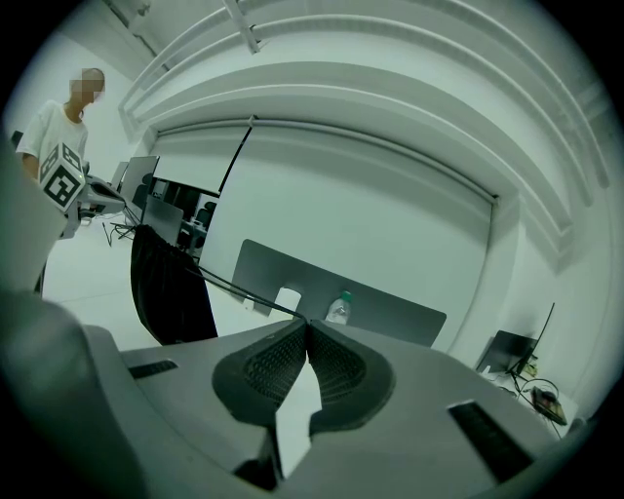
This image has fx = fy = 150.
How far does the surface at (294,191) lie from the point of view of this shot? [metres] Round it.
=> About 0.76 m.
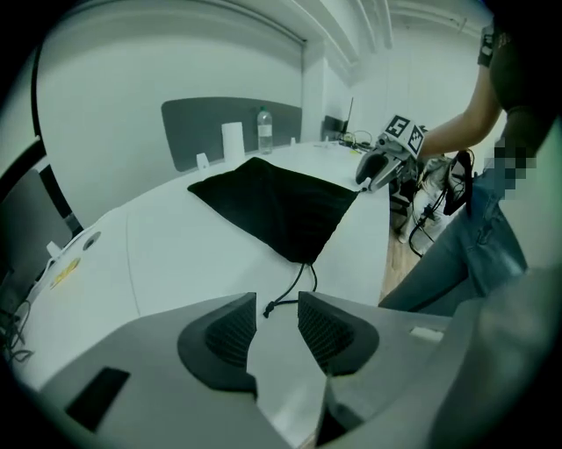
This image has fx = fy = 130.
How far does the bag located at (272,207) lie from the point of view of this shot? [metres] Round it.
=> About 0.22 m.
